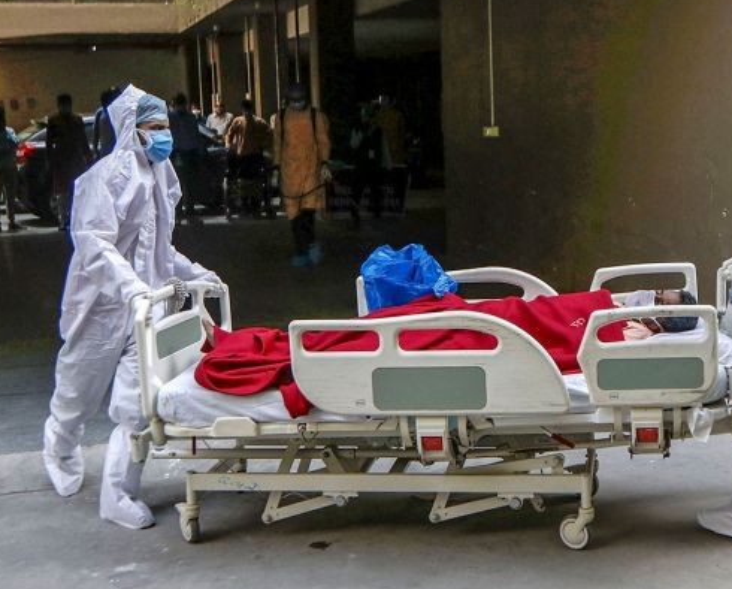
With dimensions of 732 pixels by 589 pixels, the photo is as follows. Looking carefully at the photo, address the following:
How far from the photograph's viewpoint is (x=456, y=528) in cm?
470

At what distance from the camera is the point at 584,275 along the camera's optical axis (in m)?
8.73

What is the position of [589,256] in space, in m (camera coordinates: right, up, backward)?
(1.64, 0.28, -8.66)

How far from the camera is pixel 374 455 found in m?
4.58

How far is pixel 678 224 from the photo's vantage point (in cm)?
750

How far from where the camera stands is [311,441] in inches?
174

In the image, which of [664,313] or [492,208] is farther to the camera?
[492,208]

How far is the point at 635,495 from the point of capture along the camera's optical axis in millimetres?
5018

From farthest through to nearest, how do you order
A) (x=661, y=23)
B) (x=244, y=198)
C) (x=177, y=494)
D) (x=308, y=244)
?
(x=244, y=198) > (x=308, y=244) > (x=661, y=23) > (x=177, y=494)

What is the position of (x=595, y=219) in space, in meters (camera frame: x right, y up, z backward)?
(1.66, 0.55, -8.56)

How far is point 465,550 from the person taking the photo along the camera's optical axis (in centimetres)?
446

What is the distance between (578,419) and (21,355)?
16.7 feet

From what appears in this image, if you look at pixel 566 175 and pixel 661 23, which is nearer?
pixel 661 23

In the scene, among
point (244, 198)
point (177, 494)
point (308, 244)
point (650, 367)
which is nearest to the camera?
point (650, 367)

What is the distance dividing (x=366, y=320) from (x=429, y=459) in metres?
0.55

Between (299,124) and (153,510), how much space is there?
6.81 m

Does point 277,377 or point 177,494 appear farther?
point 177,494

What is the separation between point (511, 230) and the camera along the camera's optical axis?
32.7 feet

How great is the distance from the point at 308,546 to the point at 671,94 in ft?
14.0

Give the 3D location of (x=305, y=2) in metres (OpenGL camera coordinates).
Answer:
(-0.88, 4.26, -17.36)

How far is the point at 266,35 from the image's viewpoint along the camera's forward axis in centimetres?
2128

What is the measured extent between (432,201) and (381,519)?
14.2 metres

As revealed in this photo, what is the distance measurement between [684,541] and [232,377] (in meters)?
1.81
